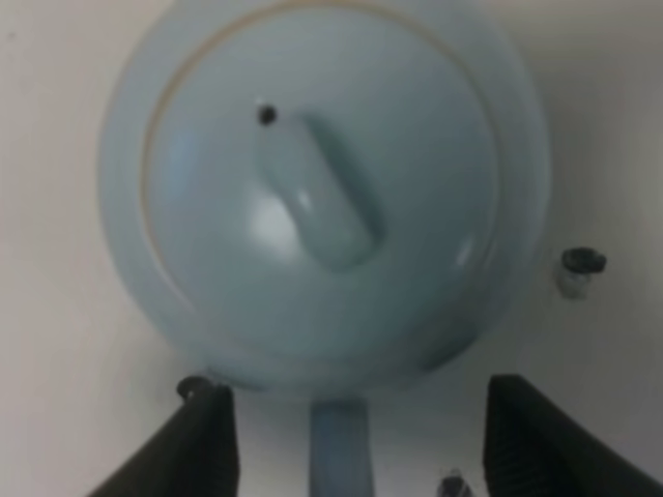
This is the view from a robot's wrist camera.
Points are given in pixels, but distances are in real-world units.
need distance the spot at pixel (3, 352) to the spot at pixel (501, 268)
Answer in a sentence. Going straight from the spot at pixel (3, 352) to the spot at pixel (501, 268) covers 0.127 m.
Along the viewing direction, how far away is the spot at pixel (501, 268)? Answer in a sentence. The camera's distance to the spot at pixel (501, 268) comes out to 0.151 m.
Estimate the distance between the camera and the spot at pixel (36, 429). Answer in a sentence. From where the picture was taken, the spot at pixel (36, 429) is about 0.166 m away.
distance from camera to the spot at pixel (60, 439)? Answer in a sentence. The range from the camera to the spot at pixel (60, 439) is 0.166 m.
